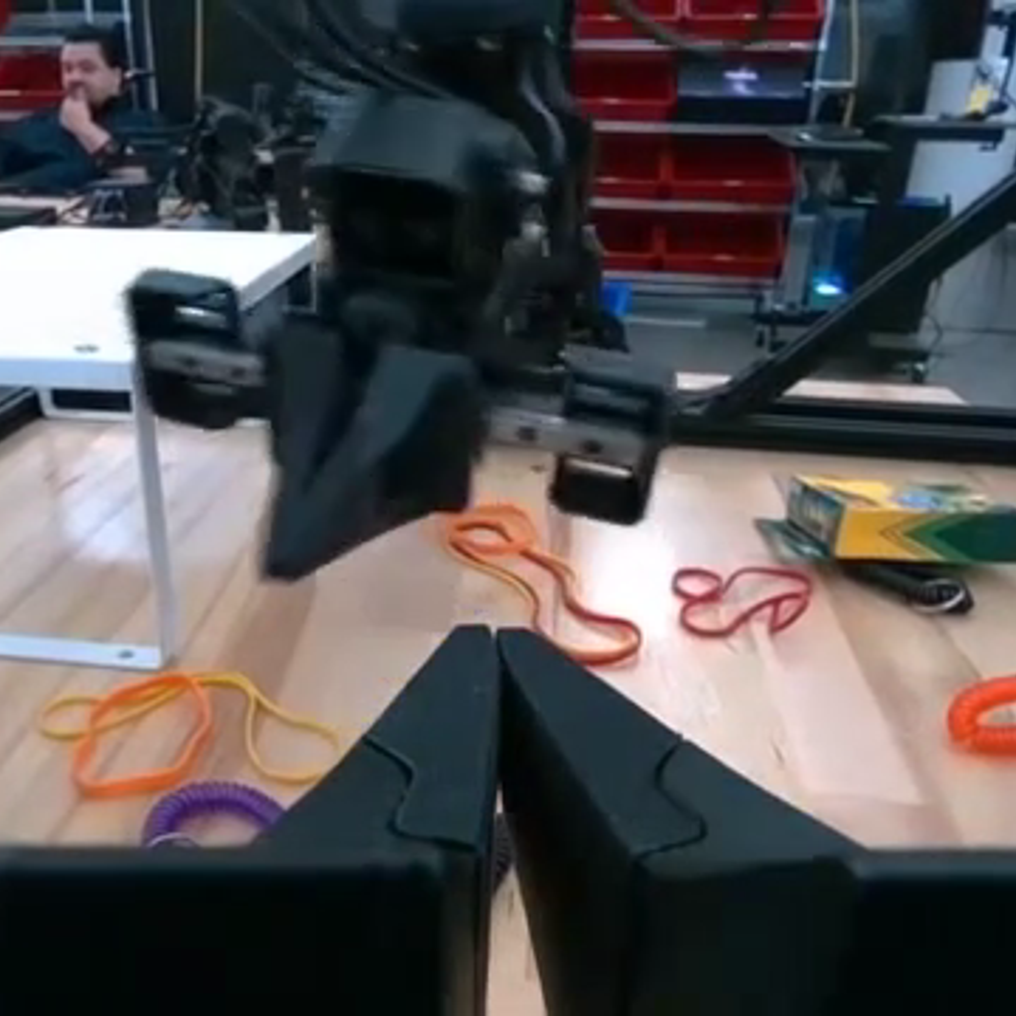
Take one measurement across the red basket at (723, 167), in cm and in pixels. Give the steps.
True span ≈ 48.3 cm
Opposite edges: (670, 170), (794, 170)
Span in pixels = 794 − 670 = 124 px
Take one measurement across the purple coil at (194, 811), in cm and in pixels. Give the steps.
True span ≈ 4.1 cm
Opposite edges: (146, 821), (268, 798)
Span in pixels = √((268 − 146)² + (821 − 798)²) = 124 px
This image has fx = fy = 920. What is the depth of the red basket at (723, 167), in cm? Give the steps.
Distance from the camera = focal length × true span / span in pixels = 920 × 48.3 / 124 = 358.4 cm
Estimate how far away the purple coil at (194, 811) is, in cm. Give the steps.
Distance from the camera = focal length × true span / span in pixels = 920 × 4.1 / 124 = 30.4 cm
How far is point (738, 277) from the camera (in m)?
3.754
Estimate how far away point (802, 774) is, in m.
0.337
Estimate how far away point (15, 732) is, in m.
0.355
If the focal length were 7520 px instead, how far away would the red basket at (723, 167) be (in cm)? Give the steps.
Distance from the camera = focal length × true span / span in pixels = 7520 × 48.3 / 124 = 2929.2 cm
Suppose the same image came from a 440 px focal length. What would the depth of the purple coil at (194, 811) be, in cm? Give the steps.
Distance from the camera = focal length × true span / span in pixels = 440 × 4.1 / 124 = 14.5 cm
